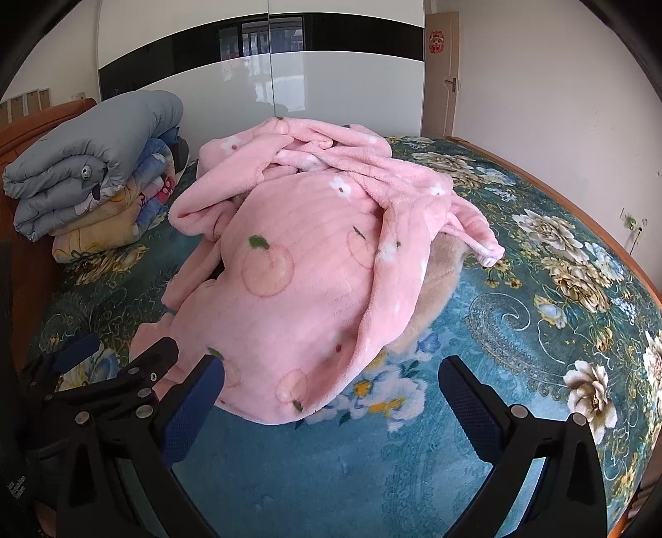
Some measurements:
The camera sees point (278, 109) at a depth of 115.6cm.
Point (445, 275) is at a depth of 29.6cm.
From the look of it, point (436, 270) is 29.8cm from the camera.
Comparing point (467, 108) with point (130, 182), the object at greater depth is point (467, 108).
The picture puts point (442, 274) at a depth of 29.6cm.
